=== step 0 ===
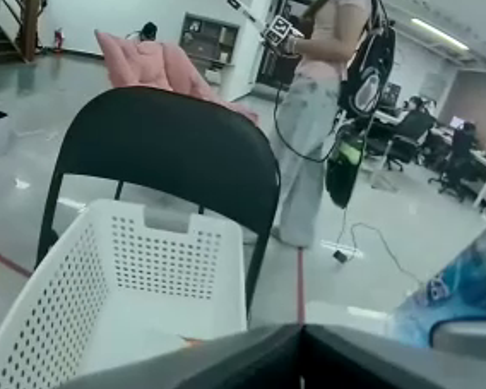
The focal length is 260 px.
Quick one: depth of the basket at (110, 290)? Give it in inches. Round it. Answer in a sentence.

From the lens, the basket at (110, 290) is about 19 in away.

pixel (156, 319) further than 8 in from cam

yep

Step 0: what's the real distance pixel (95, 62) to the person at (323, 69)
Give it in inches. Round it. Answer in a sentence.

Going straight from pixel (95, 62) to the person at (323, 69) covers 181 in.

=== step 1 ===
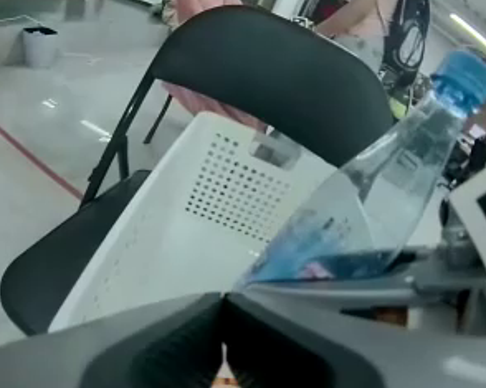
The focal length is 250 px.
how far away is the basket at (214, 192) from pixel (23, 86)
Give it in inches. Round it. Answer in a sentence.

The vector from pixel (23, 86) to the basket at (214, 192) has a length of 64 in.

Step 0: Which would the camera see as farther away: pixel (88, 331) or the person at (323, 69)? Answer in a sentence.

Between pixel (88, 331) and the person at (323, 69), the more distant from the lens is the person at (323, 69).

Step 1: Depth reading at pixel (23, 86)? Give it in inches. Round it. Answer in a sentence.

Measured from the camera, pixel (23, 86) is 44 in away.

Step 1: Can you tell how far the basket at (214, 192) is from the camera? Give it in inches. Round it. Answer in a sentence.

The distance between the camera and the basket at (214, 192) comes out to 17 in.

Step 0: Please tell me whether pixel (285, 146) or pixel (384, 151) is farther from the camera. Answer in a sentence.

When pixel (285, 146) and pixel (384, 151) are compared by camera distance, the farther is pixel (384, 151).

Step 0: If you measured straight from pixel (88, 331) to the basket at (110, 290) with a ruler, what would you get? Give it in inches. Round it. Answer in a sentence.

The basket at (110, 290) lies at a distance from pixel (88, 331) of about 4 in.

